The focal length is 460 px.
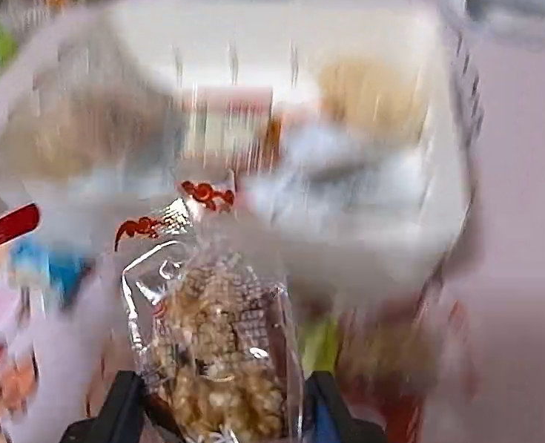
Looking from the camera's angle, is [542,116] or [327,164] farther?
[542,116]

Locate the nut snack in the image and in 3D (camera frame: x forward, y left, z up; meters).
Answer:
(213,348), at (0.105, 0.014, -0.030)

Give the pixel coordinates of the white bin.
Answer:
[368,212]

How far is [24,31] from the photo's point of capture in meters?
0.588

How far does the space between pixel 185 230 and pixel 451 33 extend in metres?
0.477

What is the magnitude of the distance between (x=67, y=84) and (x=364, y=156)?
21.2 centimetres

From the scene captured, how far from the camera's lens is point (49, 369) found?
258 mm

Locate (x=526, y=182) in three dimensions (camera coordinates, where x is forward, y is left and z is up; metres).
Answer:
(0.330, -0.209, 0.036)

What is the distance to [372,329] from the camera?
0.236 meters

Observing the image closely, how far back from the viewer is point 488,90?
40.5 centimetres

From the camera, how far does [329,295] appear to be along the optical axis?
0.892 feet

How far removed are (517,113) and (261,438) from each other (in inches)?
15.82

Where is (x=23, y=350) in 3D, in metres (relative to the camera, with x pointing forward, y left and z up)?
(0.268, 0.170, -0.087)

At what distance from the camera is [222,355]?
0.105m

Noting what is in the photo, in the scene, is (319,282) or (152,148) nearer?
(319,282)

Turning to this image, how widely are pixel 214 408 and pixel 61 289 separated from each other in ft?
0.736

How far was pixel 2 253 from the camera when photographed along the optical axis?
320mm

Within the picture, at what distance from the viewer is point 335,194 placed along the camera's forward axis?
272mm

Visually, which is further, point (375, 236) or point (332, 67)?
point (332, 67)
